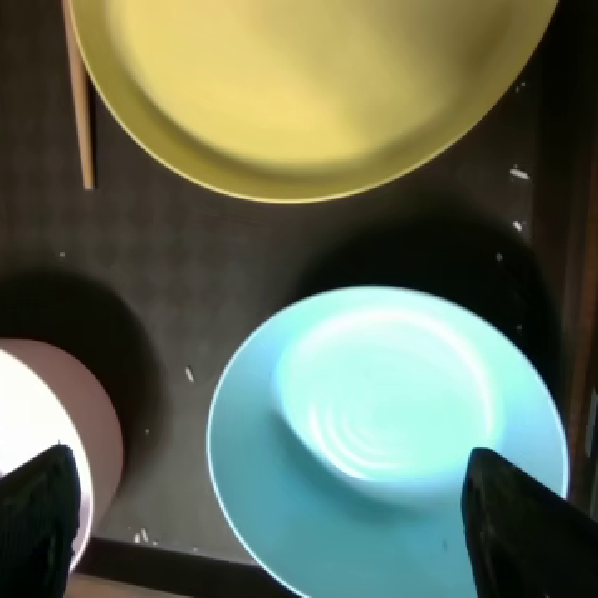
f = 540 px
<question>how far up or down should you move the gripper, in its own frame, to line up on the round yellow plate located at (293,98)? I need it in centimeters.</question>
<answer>Up: 5.4 cm</answer>
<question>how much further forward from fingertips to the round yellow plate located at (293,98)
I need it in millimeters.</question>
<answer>157 mm</answer>
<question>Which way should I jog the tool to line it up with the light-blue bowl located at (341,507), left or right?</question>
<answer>Right</answer>
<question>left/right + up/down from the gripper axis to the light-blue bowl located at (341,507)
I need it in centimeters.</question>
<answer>Right: 3.2 cm, then down: 10.4 cm</answer>
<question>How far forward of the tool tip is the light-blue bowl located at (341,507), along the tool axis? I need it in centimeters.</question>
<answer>9.8 cm</answer>
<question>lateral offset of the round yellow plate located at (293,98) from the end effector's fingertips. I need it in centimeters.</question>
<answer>Right: 1.1 cm</answer>
